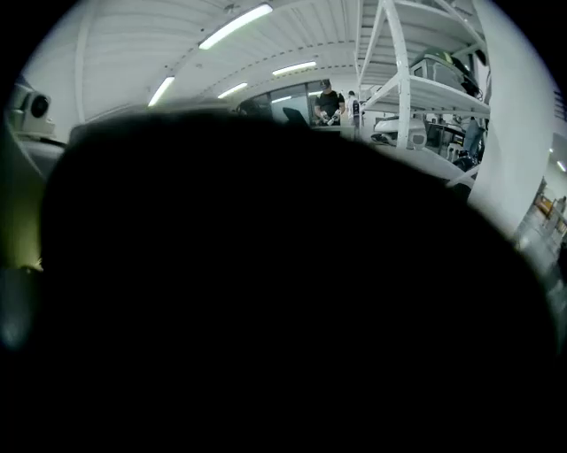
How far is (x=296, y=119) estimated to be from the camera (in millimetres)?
997

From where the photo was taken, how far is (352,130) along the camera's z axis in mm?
1543

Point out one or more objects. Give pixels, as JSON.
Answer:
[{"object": "soft black cloth bag", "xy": [265, 293]}]
